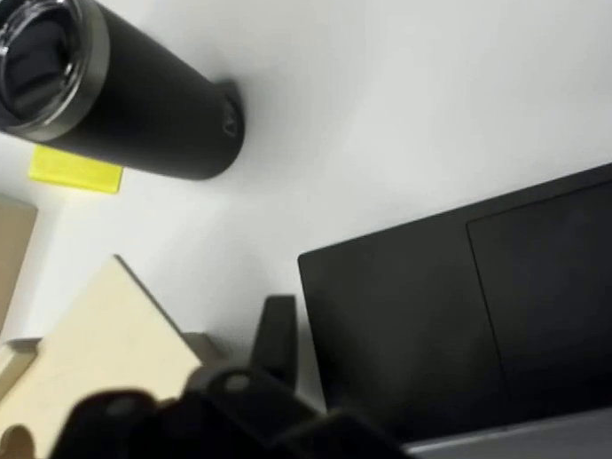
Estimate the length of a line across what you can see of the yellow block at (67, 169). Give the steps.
Actual size ≈ 6.1 cm
Edges: (31, 161), (120, 183)
Apparent size = √((120 - 31)² + (183 - 161)²) = 92 px
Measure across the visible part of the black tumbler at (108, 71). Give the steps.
Actual size ≈ 6.4 cm
Edges: (81, 154), (125, 21)
Apparent size = √((125 - 81)² + (154 - 21)²) = 140 px
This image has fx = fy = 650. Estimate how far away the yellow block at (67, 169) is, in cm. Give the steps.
Distance = focal length × actual size / apparent size = 650 × 6.1 / 92 = 43.1 cm
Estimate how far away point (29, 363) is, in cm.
24.0
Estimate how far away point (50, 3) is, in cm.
27.7
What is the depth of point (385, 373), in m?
0.333
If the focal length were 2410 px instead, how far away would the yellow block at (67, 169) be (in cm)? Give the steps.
Distance = focal length × actual size / apparent size = 2410 × 6.1 / 92 = 159.8 cm
